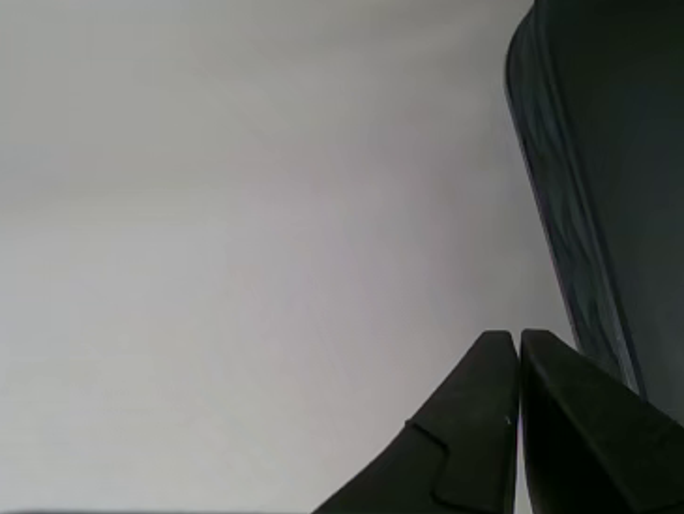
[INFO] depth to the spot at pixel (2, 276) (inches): 8.2
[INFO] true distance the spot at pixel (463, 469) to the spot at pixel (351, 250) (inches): 5.7
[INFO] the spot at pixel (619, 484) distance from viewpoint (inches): 2.4
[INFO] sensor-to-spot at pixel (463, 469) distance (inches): 2.5
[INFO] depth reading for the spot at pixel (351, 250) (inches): 8.1
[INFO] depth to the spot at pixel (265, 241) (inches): 8.1
